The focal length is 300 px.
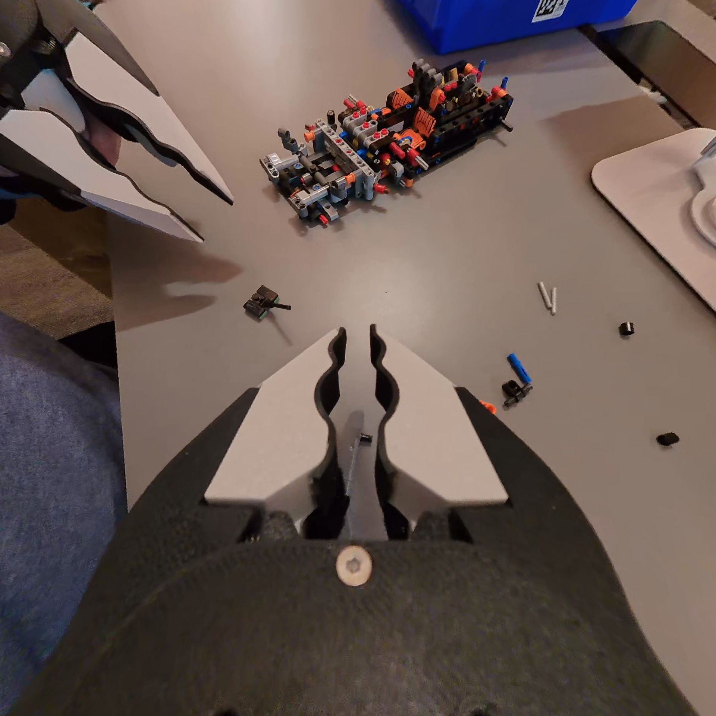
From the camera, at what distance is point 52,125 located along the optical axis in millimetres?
164

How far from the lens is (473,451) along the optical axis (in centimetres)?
7.4

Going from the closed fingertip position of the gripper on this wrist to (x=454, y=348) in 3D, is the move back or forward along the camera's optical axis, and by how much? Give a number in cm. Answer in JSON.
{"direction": "forward", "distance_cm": 7.8}

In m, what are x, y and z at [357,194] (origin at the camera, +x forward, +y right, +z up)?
(0.275, -0.001, 0.149)

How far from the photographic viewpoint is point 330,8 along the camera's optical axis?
39.8 centimetres

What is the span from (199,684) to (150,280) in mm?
281

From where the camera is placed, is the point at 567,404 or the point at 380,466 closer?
the point at 380,466

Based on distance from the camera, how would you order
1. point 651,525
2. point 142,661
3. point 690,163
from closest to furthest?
point 142,661 → point 651,525 → point 690,163

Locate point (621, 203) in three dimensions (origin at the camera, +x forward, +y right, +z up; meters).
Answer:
(0.276, 0.242, 0.142)

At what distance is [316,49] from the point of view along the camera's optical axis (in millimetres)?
366

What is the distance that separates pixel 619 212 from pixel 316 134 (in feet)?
0.944

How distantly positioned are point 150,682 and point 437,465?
0.058 meters

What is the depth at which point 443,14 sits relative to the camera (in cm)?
32.1

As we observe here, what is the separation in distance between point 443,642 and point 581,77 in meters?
0.535

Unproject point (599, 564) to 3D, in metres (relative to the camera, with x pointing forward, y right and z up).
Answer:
(0.054, 0.043, -0.037)

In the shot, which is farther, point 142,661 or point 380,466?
point 380,466

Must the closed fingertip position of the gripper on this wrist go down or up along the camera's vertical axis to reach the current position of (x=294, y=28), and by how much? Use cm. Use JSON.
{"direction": "up", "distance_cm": 40.3}

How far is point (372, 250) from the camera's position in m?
0.262

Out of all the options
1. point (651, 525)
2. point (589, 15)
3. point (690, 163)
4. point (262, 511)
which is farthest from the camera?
point (589, 15)

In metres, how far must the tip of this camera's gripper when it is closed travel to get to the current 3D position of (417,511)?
0.098

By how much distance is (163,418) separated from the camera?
8.27 inches

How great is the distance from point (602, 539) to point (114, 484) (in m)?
0.306

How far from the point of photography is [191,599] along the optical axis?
1.79 inches

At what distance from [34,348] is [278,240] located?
7.45 inches

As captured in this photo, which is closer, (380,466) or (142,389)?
(380,466)

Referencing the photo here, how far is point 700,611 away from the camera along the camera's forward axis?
172 mm

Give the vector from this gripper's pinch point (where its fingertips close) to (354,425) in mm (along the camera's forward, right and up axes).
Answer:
(57, -3, -62)
